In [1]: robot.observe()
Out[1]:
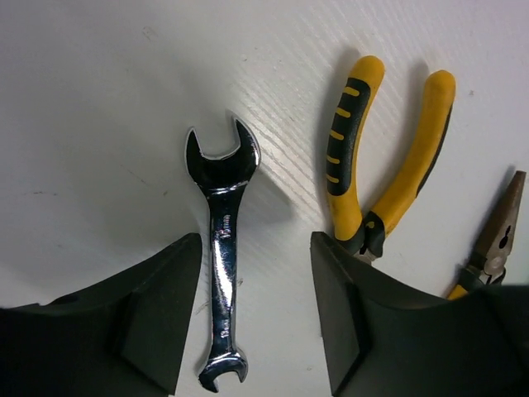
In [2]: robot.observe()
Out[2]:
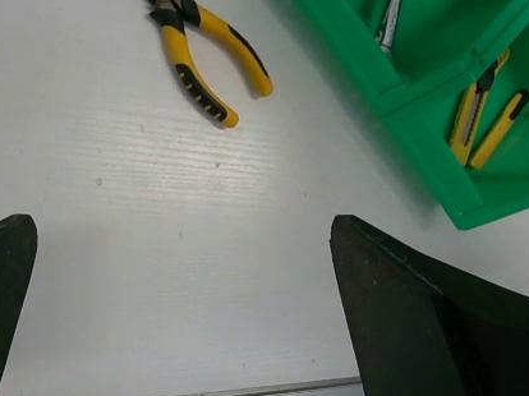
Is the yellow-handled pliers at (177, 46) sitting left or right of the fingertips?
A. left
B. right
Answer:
A. left
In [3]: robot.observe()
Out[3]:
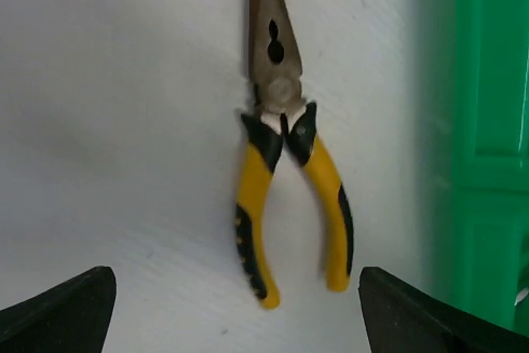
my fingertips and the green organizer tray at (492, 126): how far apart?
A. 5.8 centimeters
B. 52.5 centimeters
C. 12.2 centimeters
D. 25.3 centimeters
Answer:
C. 12.2 centimeters
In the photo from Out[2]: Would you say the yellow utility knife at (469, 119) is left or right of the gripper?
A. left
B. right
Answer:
B. right
